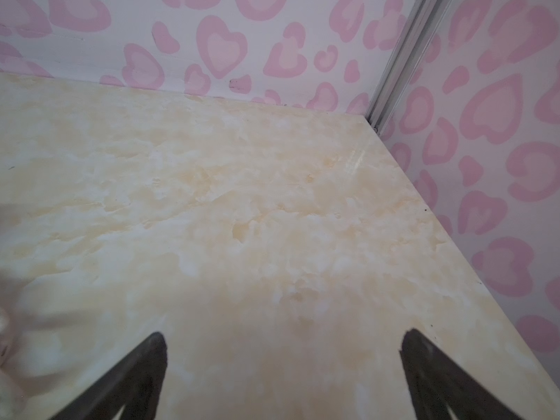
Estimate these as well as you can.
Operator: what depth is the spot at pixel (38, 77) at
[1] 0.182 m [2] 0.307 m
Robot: [2] 0.307 m
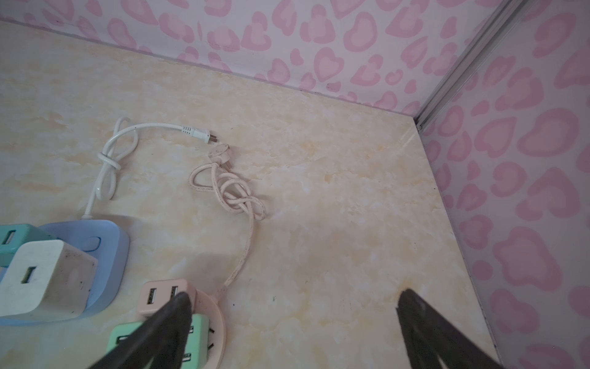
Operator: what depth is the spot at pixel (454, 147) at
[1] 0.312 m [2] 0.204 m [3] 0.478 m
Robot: [3] 0.478 m
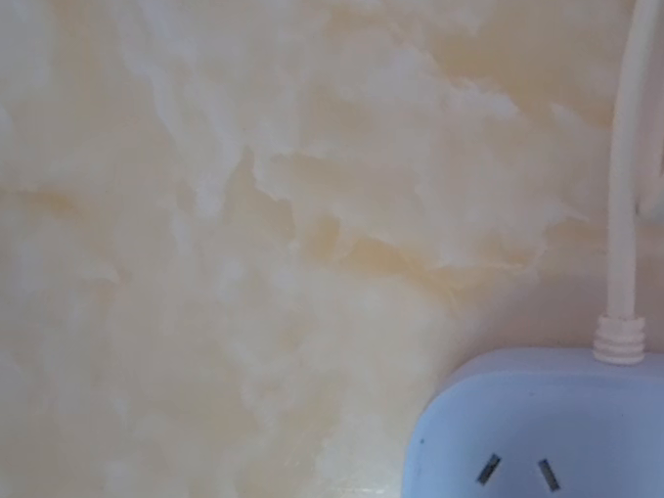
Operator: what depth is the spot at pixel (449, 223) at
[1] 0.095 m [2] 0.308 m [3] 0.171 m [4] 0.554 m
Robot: [3] 0.171 m
